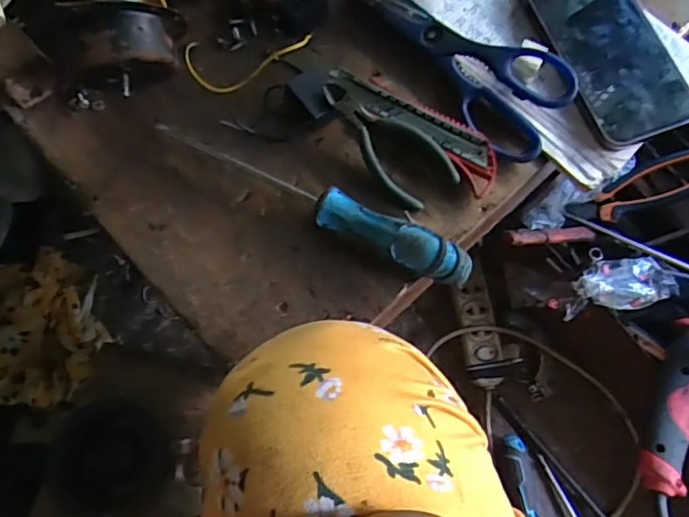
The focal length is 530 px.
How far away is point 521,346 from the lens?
679 millimetres

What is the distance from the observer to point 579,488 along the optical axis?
62.6cm

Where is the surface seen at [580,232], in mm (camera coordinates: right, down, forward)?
(267, -29, 601)

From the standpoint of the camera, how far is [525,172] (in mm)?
400

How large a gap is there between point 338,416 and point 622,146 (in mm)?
307

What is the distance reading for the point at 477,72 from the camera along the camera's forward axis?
16.36 inches

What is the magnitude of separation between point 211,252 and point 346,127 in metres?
0.14

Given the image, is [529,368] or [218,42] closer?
[218,42]

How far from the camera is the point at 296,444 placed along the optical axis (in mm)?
209

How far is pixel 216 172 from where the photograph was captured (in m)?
0.40

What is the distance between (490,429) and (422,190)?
1.252 ft

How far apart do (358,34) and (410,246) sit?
0.19m

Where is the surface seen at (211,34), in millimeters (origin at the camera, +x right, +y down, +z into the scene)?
(-108, -182, 433)

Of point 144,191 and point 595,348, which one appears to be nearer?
point 144,191

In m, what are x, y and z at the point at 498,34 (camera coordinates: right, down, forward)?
(0.123, -0.178, 0.425)

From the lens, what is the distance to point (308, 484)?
206 millimetres

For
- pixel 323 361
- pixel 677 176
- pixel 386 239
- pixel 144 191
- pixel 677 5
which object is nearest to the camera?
pixel 323 361

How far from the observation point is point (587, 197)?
607 mm

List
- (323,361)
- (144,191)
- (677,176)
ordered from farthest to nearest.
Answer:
(677,176)
(144,191)
(323,361)

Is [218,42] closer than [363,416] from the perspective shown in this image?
No

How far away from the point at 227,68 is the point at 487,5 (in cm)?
21.7

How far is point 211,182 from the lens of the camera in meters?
0.40

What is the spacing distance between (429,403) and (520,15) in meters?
0.34
